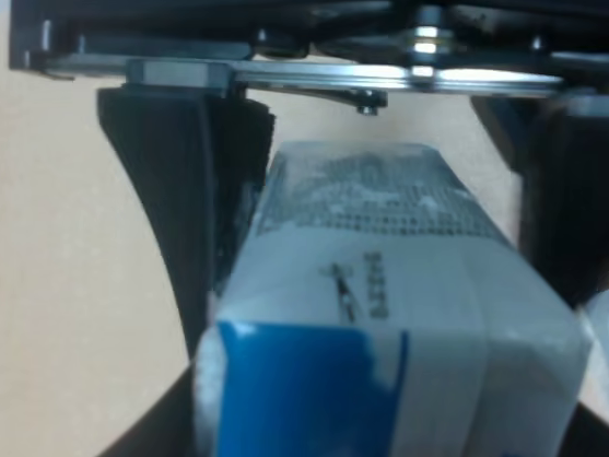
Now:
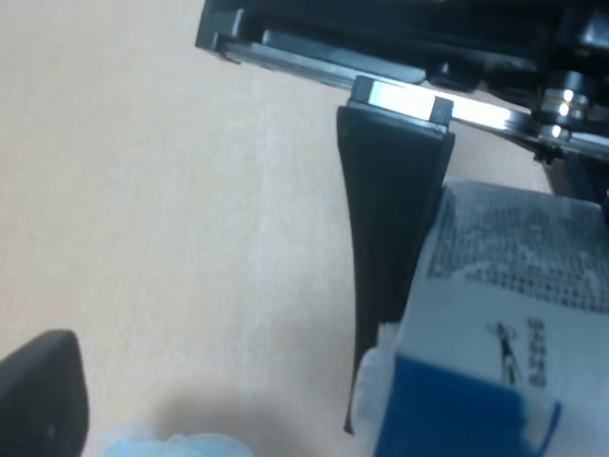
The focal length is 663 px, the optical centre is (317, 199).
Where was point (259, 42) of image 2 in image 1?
[77, 51]
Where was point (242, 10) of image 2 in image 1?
[48, 22]
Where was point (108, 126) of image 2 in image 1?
[40, 173]
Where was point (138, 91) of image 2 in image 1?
[63, 132]
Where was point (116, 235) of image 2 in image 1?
[68, 279]
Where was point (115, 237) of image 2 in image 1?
[68, 281]
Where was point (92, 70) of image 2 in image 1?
[13, 123]
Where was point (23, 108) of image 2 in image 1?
out of view
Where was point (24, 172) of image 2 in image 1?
out of view
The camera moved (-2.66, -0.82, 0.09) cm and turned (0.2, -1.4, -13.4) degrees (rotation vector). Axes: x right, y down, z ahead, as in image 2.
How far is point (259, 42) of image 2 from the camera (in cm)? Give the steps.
Match in image 1: (77, 51)
Lens distortion: small
Without the rotation = (77, 51) rotated by (-0.2, 1.4, 13.4) degrees = (135, 5)
Parallax in x = 135 - 259 = -124 px
Pixels from centre = 135 - 317 = -182 px
Depth = (focal length · move right - pixels from centre · move ahead) / parallax = (663 · (-2.66) - (-182) · 0.09) / (-124) = (-1763.58 - (-16.38)) / (-124) = -1747.2 / (-124) = 14.1 cm
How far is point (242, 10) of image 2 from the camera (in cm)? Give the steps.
Match in image 1: (48, 22)
Lens distortion: small
Without the rotation = (48, 22) rotated by (-0.2, 1.4, 13.4) degrees = (114, -29)
Parallax in x = 114 - 242 = -128 px
Pixels from centre = 114 - 317 = -203 px
Depth = (focal length · move right - pixels from centre · move ahead) / parallax = (663 · (-2.66) - (-203) · 0.09) / (-128) = (-1763.58 - (-18.27)) / (-128) = -1745.31 / (-128) = 13.6 cm
